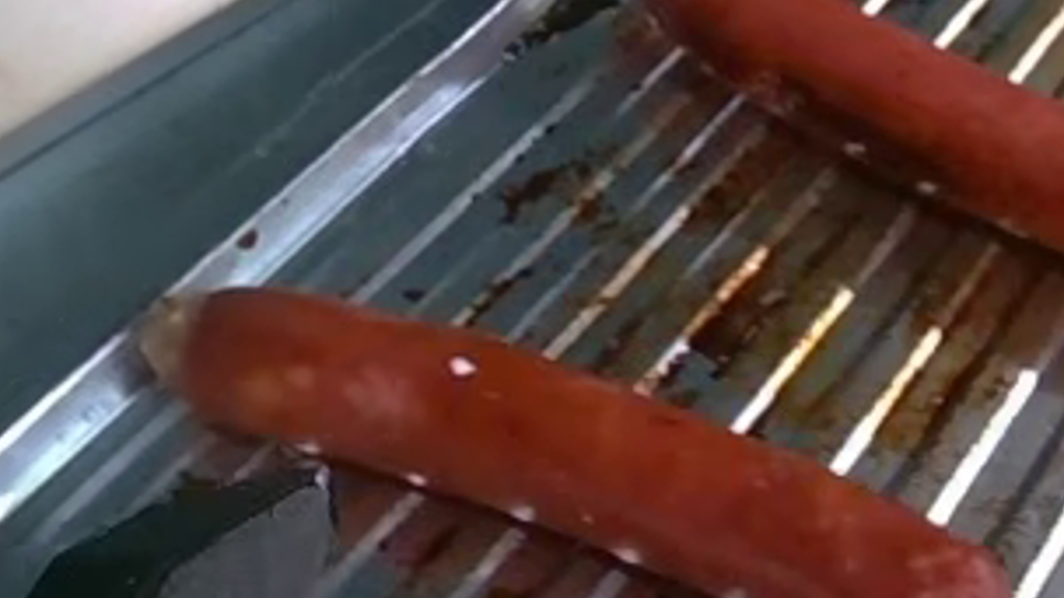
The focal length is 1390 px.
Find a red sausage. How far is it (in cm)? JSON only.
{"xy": [446, 410], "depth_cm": 16.9}
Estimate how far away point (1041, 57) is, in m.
0.238
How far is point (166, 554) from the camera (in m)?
0.078
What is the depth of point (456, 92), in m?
0.221
